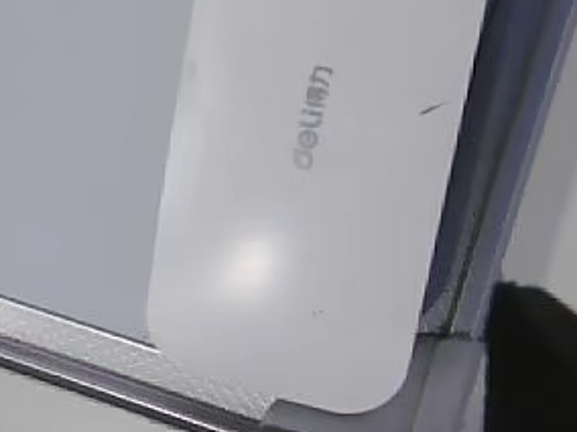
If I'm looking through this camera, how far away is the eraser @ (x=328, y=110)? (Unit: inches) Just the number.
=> 8.7
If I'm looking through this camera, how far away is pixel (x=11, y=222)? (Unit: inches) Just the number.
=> 10.7
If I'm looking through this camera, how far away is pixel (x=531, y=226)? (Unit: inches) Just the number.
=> 10.2
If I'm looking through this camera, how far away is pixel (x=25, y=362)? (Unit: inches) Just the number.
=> 10.7
